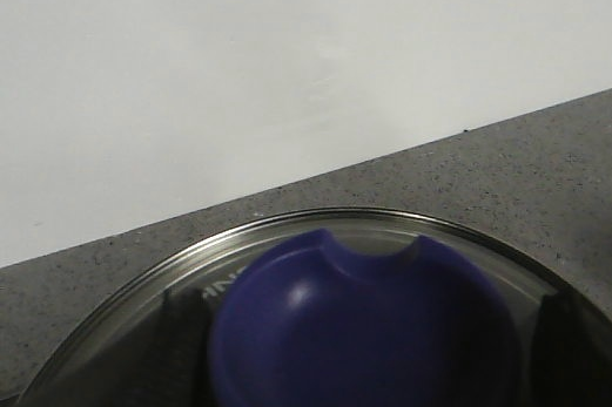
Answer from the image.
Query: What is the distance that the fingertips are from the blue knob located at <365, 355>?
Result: Approx. 0.011m.
